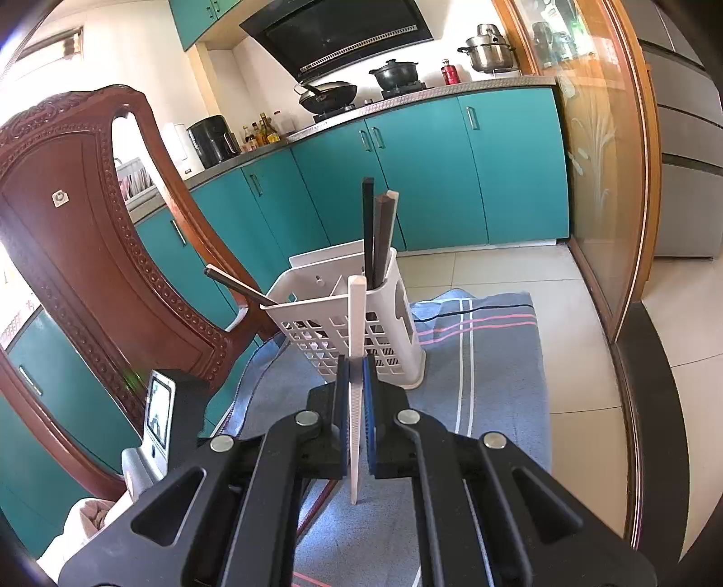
camera-to-point [438, 244] minus camera-to-point [382, 135] (mm)? Leave out the unit.
248

Judge whether point [355, 336] lies more than 60 mm away from the camera. Return a boolean.
true

Tell me the distance from the camera to point [247, 139]. I need it in mm. Leave out the unit.
1509

Is point [532, 166] further away from the camera than point [524, 111]? Return a boolean.
true

Report the point-to-point distance between point [355, 336] and point [247, 139]. I need it in mm. Leave out the unit.
1859

Find the depth of point [290, 131]. I need it in mm. Leave out the unit.
1630

